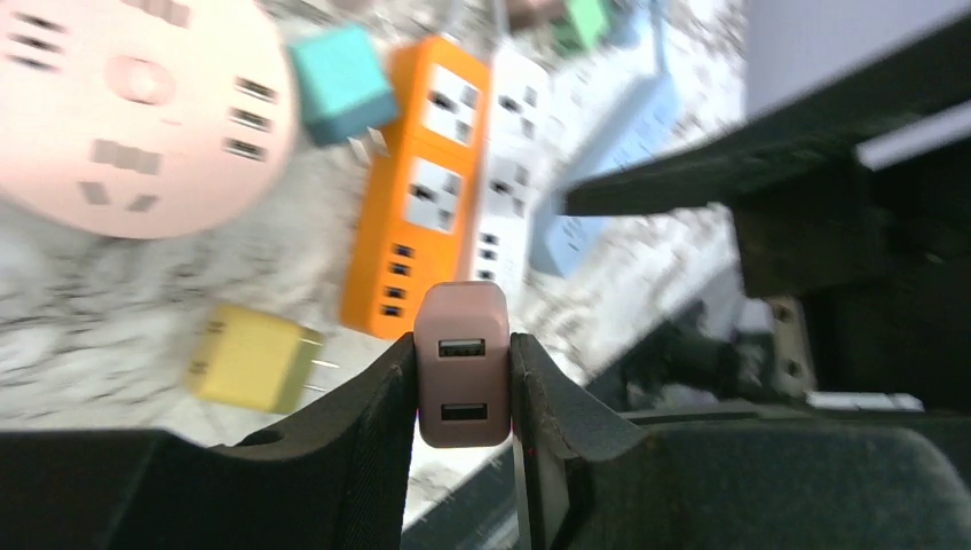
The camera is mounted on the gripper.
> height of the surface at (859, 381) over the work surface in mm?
Its height is 219 millimeters.
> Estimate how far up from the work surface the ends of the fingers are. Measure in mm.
The drop is 133 millimeters.
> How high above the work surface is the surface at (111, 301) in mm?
It's 0 millimeters up.
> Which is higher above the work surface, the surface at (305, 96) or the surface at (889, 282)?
It's the surface at (889, 282).
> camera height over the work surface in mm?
The camera is at 238 millimeters.
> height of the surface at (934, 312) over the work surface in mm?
Its height is 235 millimeters.
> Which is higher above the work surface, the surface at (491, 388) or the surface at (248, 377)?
The surface at (491, 388) is higher.
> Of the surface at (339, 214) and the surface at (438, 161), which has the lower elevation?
It's the surface at (339, 214).
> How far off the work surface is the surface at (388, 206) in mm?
Its height is 26 millimeters.
